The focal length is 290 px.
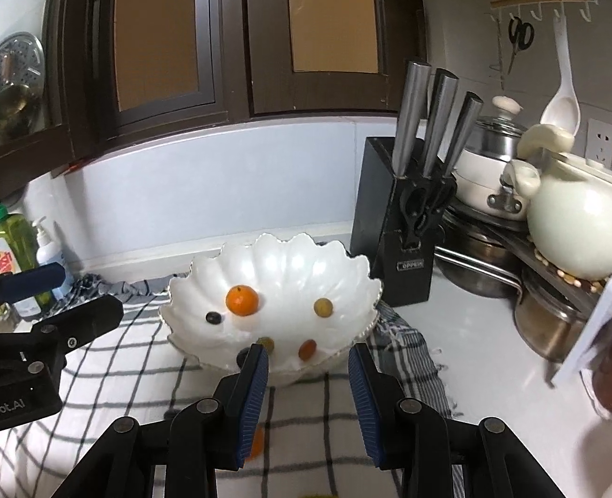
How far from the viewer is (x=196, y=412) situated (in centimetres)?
7.1

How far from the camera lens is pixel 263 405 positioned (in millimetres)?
278

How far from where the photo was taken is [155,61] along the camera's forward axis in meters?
0.468

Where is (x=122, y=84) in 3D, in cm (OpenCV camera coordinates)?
(-40.6, -37.8, 47.2)

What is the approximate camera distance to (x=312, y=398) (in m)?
0.283

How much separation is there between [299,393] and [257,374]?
0.219 meters

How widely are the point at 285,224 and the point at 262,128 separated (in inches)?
7.12

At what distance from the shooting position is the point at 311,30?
0.438m

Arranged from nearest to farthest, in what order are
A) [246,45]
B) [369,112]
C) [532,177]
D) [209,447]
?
1. [209,447]
2. [532,177]
3. [246,45]
4. [369,112]

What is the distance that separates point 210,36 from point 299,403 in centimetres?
66.9

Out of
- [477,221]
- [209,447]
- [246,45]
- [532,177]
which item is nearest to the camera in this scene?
[209,447]

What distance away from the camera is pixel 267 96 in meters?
0.476

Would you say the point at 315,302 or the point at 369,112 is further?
the point at 369,112

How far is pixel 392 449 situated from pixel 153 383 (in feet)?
1.125

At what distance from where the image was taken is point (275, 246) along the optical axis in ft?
1.567

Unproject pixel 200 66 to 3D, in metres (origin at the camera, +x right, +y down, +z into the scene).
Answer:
(-0.220, -0.388, 0.491)

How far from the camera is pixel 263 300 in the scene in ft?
1.410

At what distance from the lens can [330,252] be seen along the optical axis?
1.470ft

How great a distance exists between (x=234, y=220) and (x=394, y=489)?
18.57 inches

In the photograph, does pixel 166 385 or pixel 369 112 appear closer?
pixel 166 385

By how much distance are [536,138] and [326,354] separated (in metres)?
0.362

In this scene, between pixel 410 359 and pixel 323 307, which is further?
pixel 323 307

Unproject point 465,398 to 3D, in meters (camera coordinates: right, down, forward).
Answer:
(0.181, 0.165, 0.257)
